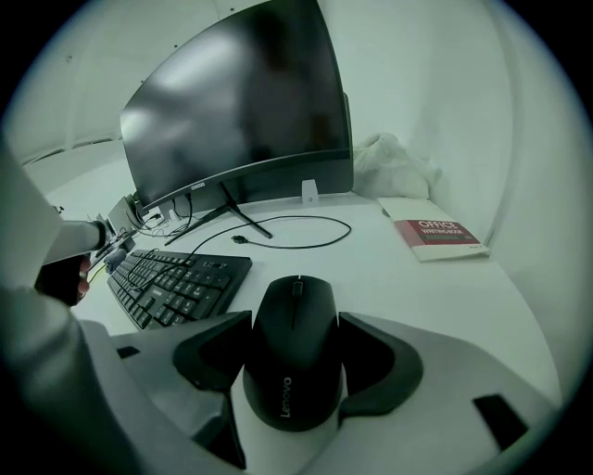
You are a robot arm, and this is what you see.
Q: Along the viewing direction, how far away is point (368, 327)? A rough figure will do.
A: approximately 3 inches
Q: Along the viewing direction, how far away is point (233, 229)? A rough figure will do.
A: approximately 11 inches
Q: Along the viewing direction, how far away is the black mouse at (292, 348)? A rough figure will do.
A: approximately 3 inches
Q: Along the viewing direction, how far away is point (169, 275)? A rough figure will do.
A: approximately 6 inches
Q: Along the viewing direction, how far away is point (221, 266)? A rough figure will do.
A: approximately 6 inches
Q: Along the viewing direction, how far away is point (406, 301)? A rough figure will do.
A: approximately 4 inches
